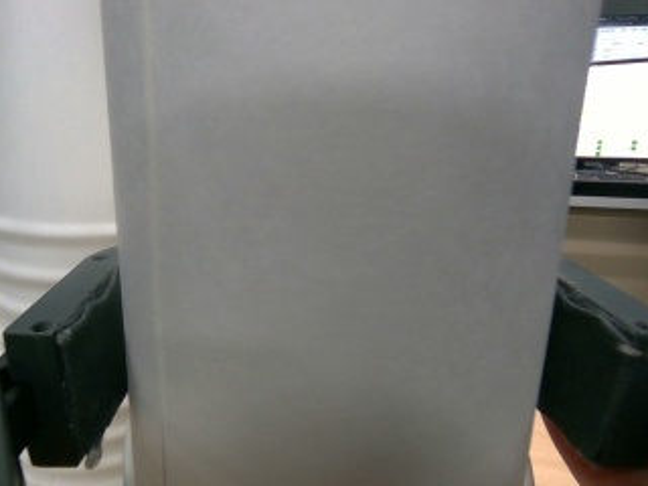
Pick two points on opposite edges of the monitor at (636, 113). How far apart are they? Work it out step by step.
Real size ≈ 35.3 cm
Endpoints: (635, 160), (638, 59)
Apparent size = √((638 - 635)² + (160 - 59)²) = 101 px
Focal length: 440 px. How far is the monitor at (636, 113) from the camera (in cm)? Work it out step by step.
Depth = focal length × real size / apparent size = 440 × 35.3 / 101 = 153.8 cm
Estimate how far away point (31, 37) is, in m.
0.15
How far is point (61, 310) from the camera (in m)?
0.07
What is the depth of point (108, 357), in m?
0.07
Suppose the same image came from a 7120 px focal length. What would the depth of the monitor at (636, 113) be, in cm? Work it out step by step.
Depth = focal length × real size / apparent size = 7120 × 35.3 / 101 = 2488.5 cm
